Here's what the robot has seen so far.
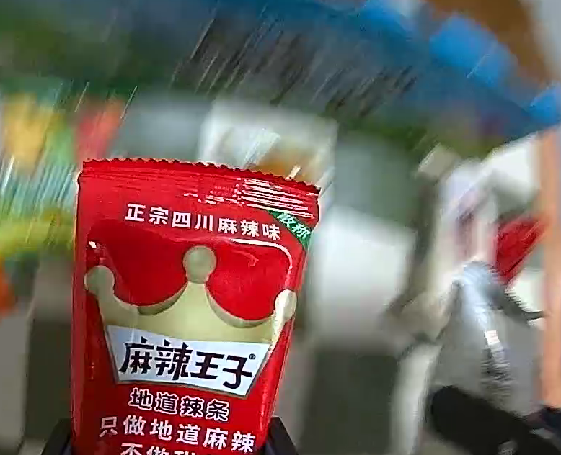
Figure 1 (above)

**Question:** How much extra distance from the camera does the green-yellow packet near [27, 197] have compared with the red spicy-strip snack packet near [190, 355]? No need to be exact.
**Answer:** about 9 centimetres

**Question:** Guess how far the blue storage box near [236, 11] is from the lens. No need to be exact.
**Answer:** about 17 centimetres

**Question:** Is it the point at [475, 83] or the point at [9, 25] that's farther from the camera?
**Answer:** the point at [475, 83]

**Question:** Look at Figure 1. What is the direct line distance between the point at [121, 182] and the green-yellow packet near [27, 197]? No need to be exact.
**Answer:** about 12 centimetres

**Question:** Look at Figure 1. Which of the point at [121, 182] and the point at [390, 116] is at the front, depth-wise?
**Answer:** the point at [121, 182]

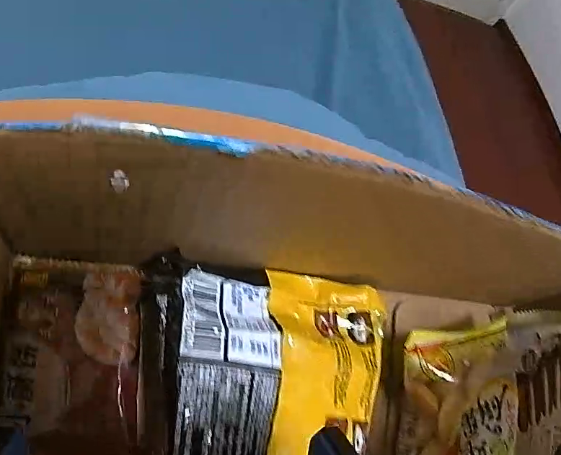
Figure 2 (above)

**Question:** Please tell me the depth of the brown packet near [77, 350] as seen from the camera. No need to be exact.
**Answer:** about 16 centimetres

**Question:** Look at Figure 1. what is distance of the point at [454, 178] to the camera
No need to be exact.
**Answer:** about 32 centimetres

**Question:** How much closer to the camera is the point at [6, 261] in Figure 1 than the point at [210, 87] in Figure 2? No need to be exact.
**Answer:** 14 centimetres

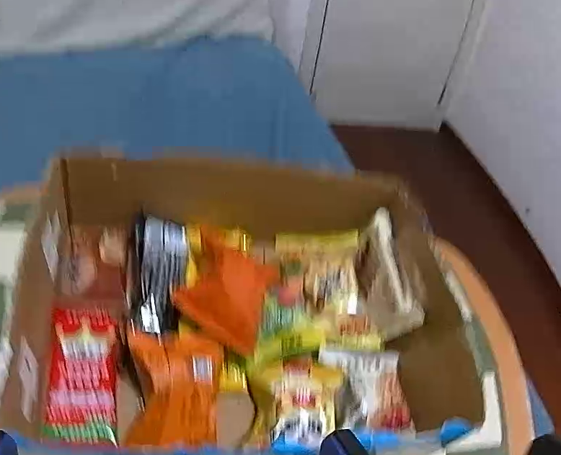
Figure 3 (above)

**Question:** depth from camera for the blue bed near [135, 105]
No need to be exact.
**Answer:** about 117 centimetres

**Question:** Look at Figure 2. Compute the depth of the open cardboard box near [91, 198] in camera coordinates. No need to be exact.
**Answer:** about 12 centimetres

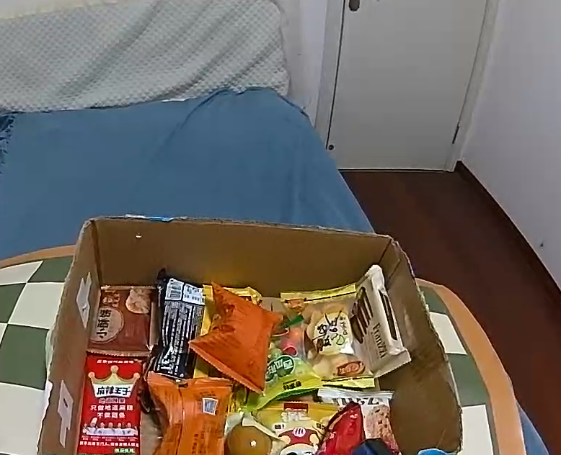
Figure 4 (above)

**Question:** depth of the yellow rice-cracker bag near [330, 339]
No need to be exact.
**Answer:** about 43 centimetres

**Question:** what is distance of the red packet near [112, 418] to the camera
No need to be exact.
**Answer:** about 35 centimetres

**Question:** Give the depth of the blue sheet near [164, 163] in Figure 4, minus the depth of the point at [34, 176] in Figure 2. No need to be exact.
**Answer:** 116 centimetres

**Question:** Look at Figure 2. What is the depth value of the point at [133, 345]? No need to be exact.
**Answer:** about 16 centimetres

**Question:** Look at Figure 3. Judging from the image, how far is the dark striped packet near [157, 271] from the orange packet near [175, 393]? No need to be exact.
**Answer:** about 11 centimetres

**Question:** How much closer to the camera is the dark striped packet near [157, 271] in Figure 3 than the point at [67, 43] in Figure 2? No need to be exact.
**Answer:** 26 centimetres

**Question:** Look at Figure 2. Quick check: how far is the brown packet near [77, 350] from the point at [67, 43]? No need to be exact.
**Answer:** about 63 centimetres

